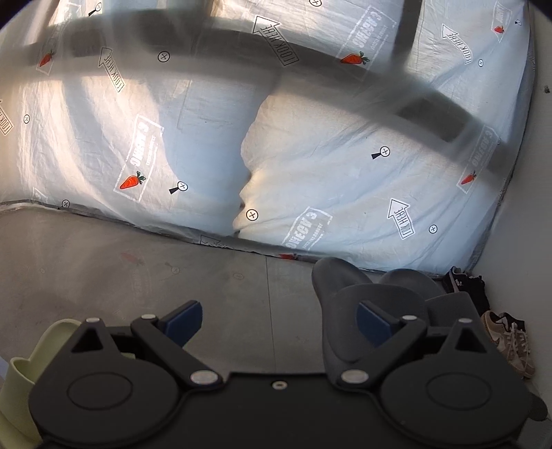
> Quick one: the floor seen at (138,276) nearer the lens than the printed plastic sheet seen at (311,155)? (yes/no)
yes
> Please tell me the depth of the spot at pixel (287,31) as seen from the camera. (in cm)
42.0
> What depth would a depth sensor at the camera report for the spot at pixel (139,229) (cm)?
58.4
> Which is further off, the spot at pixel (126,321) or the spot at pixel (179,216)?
spot at pixel (179,216)
